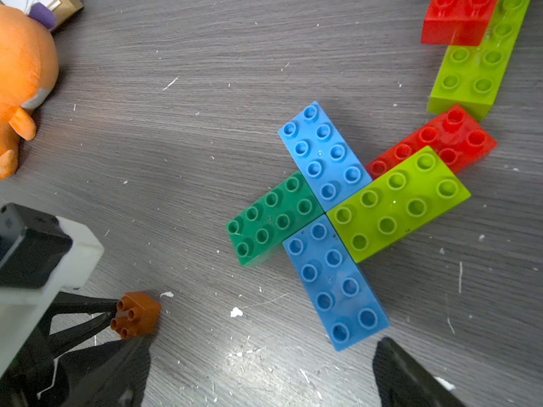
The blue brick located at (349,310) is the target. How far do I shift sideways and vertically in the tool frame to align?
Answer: 43 millimeters right, then 20 millimeters down
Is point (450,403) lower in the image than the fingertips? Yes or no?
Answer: yes
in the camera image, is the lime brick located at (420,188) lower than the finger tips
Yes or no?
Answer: no
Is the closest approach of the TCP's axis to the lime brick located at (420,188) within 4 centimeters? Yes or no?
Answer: no
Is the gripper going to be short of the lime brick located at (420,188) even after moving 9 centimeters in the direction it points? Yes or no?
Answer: no
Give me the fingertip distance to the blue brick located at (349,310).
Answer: 60 millimeters
